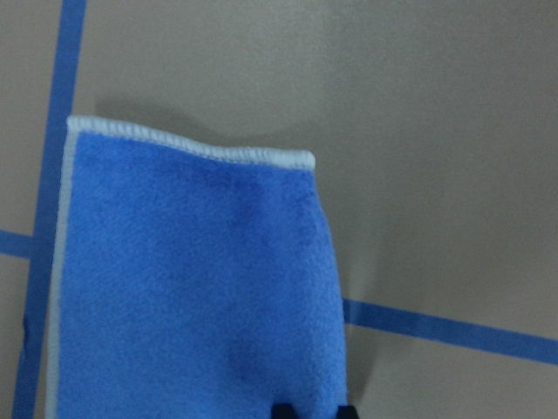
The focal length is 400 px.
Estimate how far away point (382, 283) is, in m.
0.162
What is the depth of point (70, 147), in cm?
15.5
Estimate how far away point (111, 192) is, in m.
0.154
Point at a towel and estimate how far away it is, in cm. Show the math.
Pixel: (193, 279)
Opposite edges: (52, 267), (336, 267)
Apparent size = 336 - 52 = 284 px
Real size ~ 11.1 cm
Depth = focal length * real size / apparent size = 400 * 11.1 / 284 = 15.6 cm
